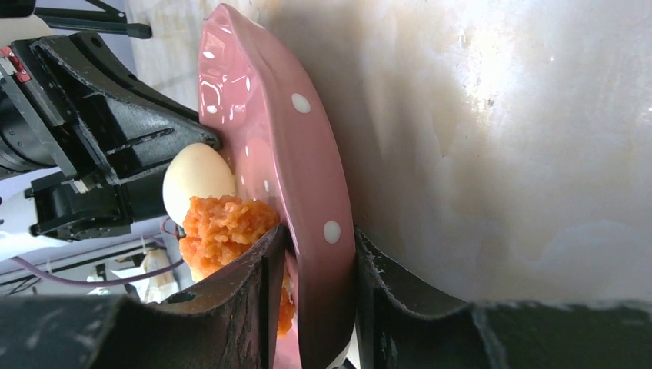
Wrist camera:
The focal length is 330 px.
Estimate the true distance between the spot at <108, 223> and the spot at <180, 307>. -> That's roughly 401 millimeters.
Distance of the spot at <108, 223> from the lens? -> That's 391 millimeters.
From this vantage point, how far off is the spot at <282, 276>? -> That's 126 millimeters.
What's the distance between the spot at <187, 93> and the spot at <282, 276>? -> Best guess: 277 millimeters.
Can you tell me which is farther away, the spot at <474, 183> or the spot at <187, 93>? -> the spot at <187, 93>
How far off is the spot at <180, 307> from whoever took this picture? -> Close to 63 millimeters.
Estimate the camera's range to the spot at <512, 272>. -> Depth: 92 millimeters.
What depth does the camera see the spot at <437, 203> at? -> About 108 millimeters.
